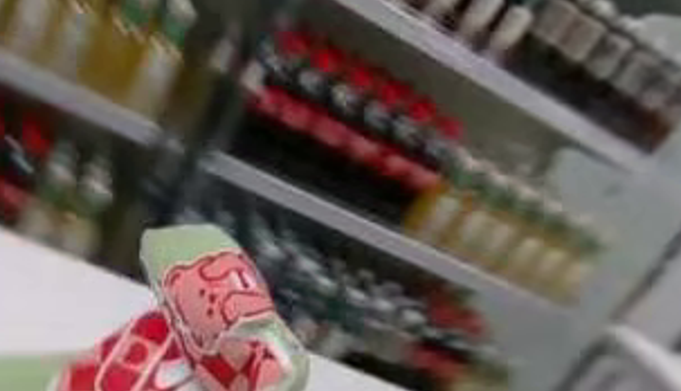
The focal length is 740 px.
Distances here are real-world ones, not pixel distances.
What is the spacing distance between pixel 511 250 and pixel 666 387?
377mm

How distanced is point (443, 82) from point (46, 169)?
2.991 feet

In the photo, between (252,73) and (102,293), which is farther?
(252,73)

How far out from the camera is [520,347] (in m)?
1.759

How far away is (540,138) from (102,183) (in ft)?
3.653

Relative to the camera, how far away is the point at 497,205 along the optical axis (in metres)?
1.550

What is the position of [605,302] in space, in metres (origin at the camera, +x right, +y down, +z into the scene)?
(0.558, 0.232, 1.675)

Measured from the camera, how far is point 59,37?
1153 mm

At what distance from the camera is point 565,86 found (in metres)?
1.548

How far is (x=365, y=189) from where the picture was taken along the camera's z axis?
1458 mm

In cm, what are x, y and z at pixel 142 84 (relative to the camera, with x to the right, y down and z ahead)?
(-33.6, -18.8, 122.3)

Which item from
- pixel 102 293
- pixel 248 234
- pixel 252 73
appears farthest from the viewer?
pixel 248 234

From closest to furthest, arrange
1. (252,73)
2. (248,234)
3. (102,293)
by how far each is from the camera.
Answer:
(102,293), (252,73), (248,234)

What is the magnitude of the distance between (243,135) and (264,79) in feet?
0.346

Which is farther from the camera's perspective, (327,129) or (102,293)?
(327,129)

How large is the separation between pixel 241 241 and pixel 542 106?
2.065 ft

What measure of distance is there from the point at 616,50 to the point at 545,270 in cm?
46.2

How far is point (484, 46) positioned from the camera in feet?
4.775

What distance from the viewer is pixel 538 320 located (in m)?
1.755

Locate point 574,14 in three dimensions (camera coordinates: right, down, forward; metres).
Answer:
(0.422, -0.332, 1.462)

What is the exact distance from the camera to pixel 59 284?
504 millimetres

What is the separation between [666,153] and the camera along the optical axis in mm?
1680

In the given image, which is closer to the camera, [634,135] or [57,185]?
[57,185]
